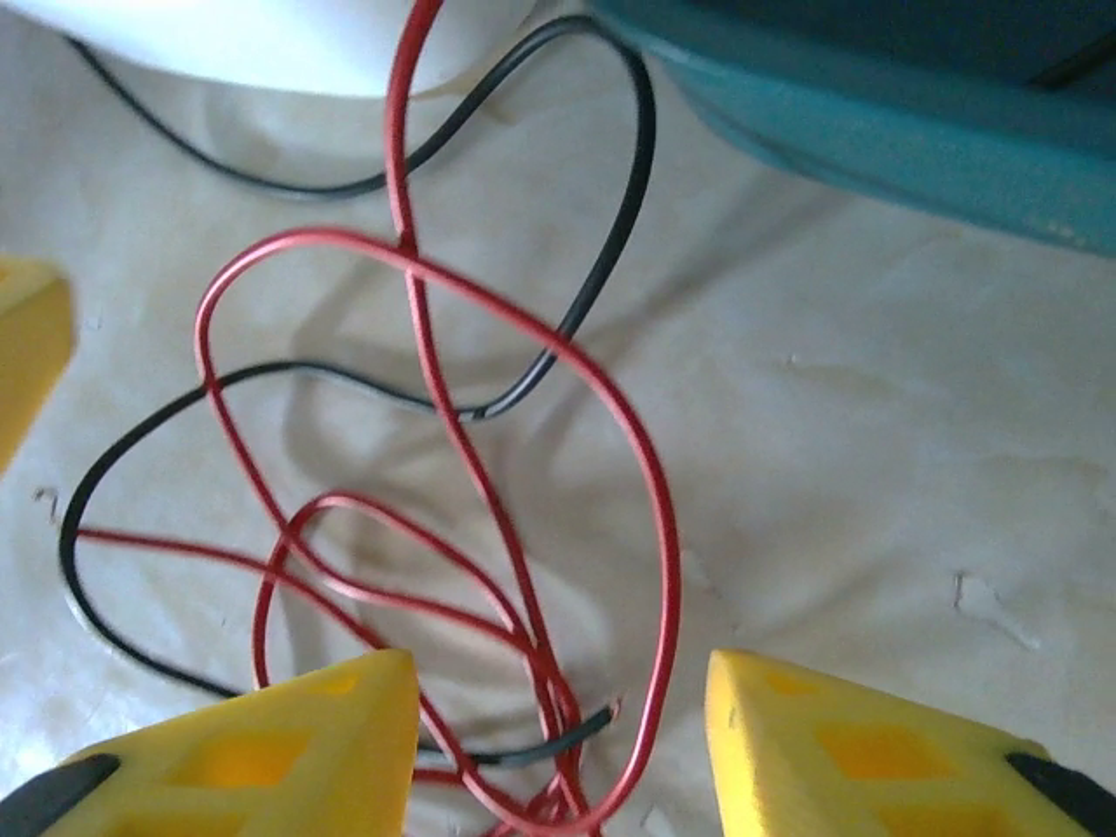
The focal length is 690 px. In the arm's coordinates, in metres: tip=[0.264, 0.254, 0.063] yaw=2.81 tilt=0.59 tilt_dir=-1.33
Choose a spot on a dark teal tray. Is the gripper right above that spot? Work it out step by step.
Dark teal tray: at (939, 105)
Where the gripper would land: (647, 604)
Offset right in the picture ≈ 0.045 m
Offset up in the picture ≈ 0.065 m
Picture right, in the arm's axes = (cos(yaw), sin(yaw)) = (cos(2.81), sin(2.81)) = (-0.946, 0.326)
Picture up, in the arm's axes = (-sin(yaw), cos(yaw)) = (-0.326, -0.946)
Move = offset right × picture right + offset up × picture up = 0.045 × (-0.946, 0.326) + 0.065 × (-0.326, -0.946) = (-0.064, -0.047) m
New position = tip + move = (0.264, 0.254) + (-0.064, -0.047) = (0.200, 0.207) m
Distance to move = √((-0.064)² + (-0.047)²) = 0.079 m
Lined up (within 0.02 m)? 0.079 ≥ 0.02, so no
